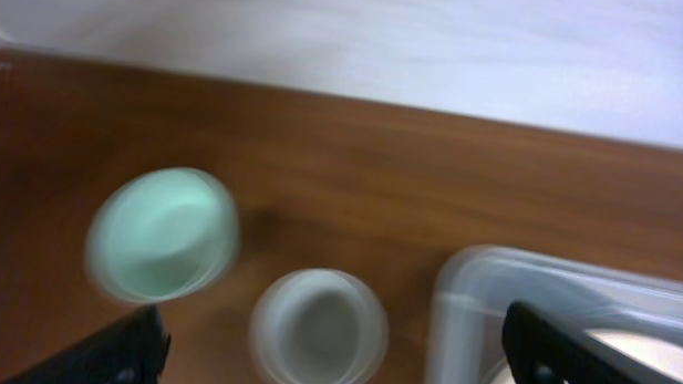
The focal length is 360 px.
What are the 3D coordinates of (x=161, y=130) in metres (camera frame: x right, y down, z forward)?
(-0.210, -0.072, 0.416)

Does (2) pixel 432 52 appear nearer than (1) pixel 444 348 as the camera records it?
No

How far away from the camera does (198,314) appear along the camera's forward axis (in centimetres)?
32.9

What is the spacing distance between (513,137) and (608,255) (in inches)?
5.42

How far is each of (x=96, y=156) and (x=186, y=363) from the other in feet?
0.852

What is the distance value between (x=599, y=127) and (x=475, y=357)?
0.250 metres

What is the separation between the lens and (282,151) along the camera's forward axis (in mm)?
389

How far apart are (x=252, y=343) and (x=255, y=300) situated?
0.122 feet

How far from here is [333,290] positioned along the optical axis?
31.1 centimetres

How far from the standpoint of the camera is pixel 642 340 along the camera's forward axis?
0.222 meters

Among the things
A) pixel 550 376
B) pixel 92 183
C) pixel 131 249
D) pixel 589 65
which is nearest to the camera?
pixel 550 376

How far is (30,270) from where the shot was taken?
362mm

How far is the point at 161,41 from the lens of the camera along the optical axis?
0.416 meters

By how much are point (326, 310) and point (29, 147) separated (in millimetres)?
409

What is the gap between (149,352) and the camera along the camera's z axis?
87mm

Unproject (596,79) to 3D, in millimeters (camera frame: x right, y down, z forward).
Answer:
(214, -95, 302)

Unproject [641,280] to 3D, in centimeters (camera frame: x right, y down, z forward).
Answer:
(25.8, 7.6, 30.7)

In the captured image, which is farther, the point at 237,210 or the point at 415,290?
the point at 237,210

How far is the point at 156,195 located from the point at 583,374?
1.222 ft

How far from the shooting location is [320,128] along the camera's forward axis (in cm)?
39.6

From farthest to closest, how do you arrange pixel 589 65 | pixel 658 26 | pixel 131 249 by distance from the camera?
pixel 131 249 > pixel 589 65 > pixel 658 26

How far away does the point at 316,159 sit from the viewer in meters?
0.381

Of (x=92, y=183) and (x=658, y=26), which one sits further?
(x=92, y=183)
